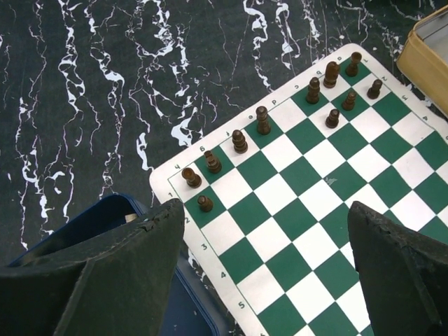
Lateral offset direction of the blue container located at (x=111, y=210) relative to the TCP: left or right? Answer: Left
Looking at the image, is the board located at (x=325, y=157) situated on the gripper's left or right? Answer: Right
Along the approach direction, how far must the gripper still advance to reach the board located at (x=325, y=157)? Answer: About 16.2 cm
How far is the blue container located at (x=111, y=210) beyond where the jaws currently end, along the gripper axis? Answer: About 9.0 cm
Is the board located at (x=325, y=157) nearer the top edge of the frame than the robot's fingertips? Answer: Yes
